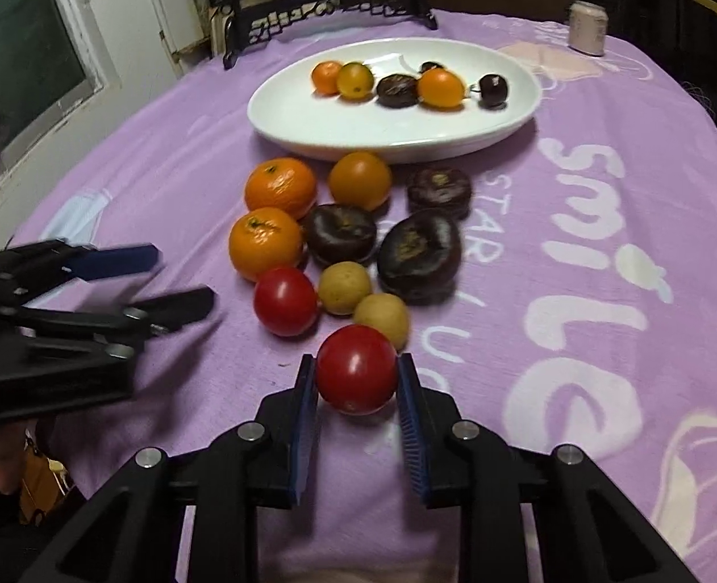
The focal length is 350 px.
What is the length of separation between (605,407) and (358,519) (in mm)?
110

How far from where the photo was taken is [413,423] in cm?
8.3

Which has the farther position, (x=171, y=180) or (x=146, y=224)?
(x=171, y=180)

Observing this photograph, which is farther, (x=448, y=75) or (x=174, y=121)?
(x=174, y=121)

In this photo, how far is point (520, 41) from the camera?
397mm

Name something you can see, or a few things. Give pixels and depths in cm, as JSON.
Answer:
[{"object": "red tomato", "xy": [357, 369], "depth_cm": 10.6}]

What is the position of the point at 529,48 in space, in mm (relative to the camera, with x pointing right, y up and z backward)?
(250, 349, -371)

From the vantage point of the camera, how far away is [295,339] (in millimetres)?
162

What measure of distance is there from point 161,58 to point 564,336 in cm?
165.9

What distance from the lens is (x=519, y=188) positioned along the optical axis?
0.666 feet

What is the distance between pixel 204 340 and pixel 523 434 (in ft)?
0.51

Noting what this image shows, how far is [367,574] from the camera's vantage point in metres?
0.09

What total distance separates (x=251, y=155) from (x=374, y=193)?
0.15 m

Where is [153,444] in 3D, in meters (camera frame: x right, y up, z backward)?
(-0.096, -0.073, -0.133)

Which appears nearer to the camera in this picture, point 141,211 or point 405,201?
point 405,201

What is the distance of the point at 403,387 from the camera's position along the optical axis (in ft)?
0.33

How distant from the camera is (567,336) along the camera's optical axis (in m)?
0.14

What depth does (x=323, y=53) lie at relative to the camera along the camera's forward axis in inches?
12.77
